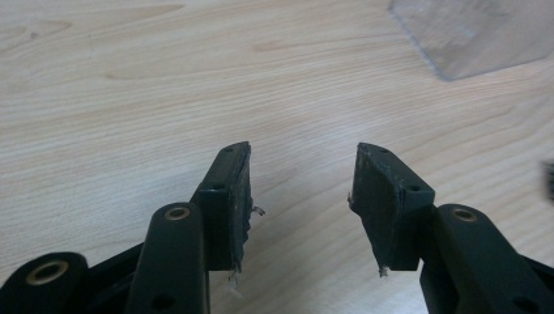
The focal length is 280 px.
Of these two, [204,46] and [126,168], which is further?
[204,46]

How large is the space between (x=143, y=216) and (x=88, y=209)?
2.5cm

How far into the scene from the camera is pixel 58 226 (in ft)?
0.416

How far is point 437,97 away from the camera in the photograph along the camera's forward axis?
18.3cm

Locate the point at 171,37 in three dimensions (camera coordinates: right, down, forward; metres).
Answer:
(-0.068, -0.078, 0.184)

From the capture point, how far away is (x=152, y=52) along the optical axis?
176 mm

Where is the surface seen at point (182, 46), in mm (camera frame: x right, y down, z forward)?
(-61, -71, 181)

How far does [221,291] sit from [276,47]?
14.8cm

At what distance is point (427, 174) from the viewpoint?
15.7 centimetres

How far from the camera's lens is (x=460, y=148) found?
0.547 feet

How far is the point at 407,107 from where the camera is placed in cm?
17.6

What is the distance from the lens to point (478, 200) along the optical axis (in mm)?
153

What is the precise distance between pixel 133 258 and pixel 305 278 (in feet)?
0.266

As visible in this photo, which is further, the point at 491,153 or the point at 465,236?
the point at 491,153

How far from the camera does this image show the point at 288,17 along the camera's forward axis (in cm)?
20.2

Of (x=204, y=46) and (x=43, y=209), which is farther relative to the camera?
(x=204, y=46)

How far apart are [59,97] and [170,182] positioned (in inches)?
3.27

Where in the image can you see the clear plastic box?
(468,33)
